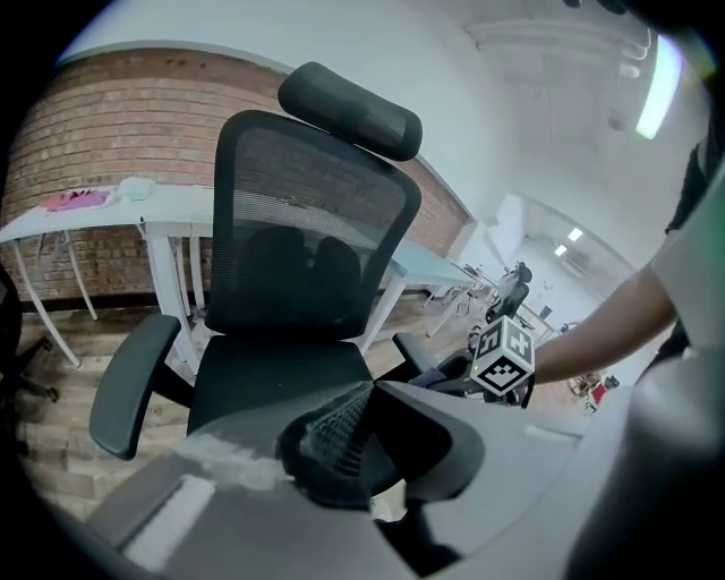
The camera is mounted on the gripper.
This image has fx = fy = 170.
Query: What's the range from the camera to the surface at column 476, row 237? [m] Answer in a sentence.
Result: Seen from the camera, the surface at column 476, row 237 lies at a depth of 2.179m.
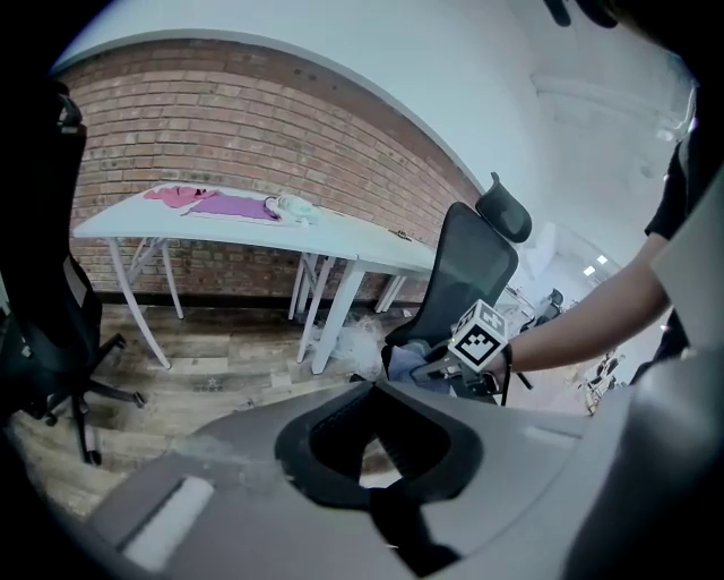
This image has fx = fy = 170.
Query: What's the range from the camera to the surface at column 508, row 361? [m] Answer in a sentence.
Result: Seen from the camera, the surface at column 508, row 361 lies at a depth of 0.219m.
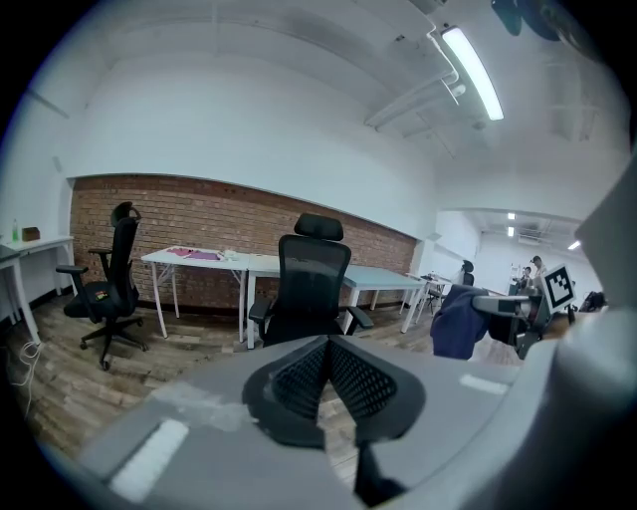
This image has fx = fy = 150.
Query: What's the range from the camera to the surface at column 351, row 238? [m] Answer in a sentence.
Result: Seen from the camera, the surface at column 351, row 238 lies at a depth of 1.976m.
